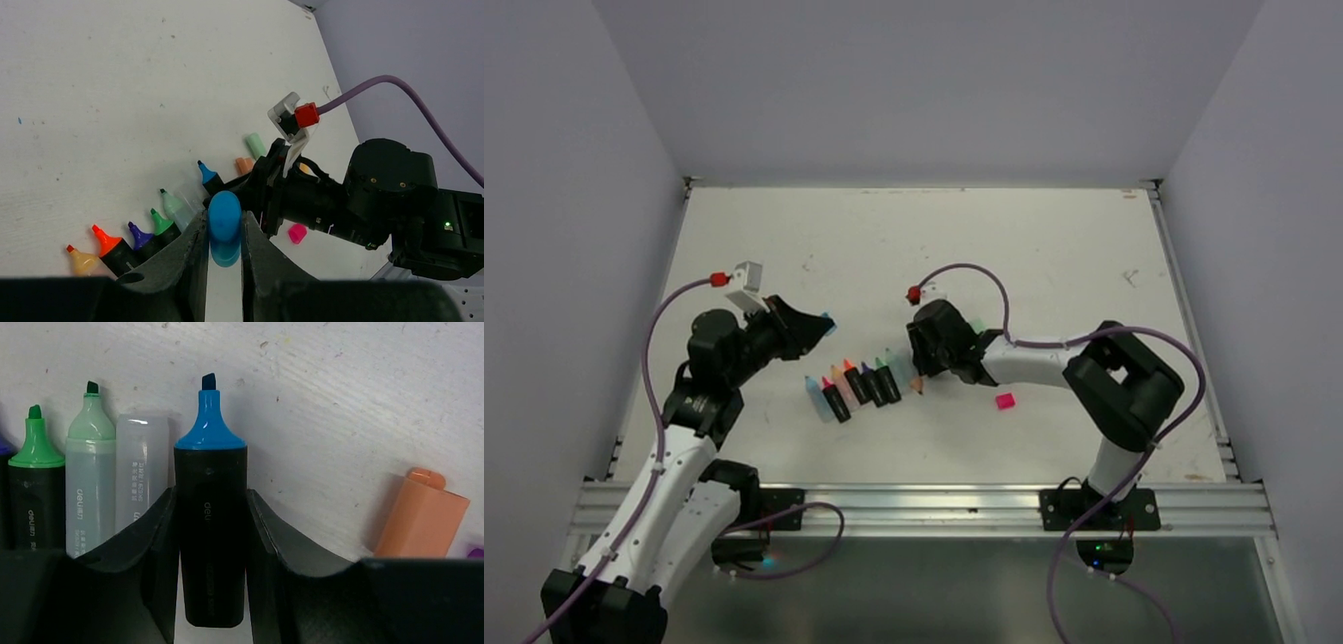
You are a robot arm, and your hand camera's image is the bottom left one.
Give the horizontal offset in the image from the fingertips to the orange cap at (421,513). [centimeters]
7.9 to the right
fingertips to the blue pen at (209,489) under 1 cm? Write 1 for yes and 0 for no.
0
